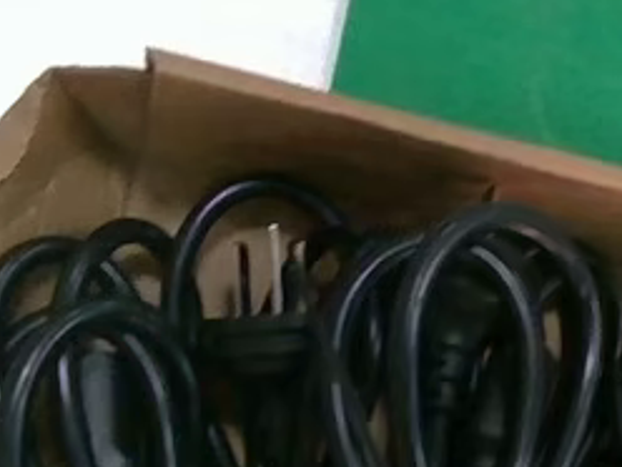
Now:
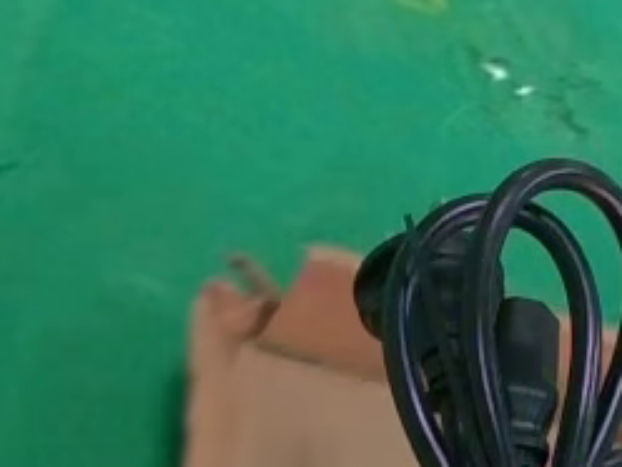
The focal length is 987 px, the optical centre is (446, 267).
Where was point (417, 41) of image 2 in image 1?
out of view
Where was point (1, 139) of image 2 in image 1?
out of view
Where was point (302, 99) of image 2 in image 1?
out of view
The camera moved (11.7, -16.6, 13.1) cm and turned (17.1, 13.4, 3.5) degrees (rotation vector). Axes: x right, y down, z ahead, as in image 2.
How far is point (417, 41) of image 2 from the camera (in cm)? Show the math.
Same point in image 1: out of view, so can't triangulate
Estimated depth ≈ 48.0 cm
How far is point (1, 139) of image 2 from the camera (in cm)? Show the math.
Same point in image 1: out of view, so can't triangulate
Estimated depth ≈ 33.6 cm
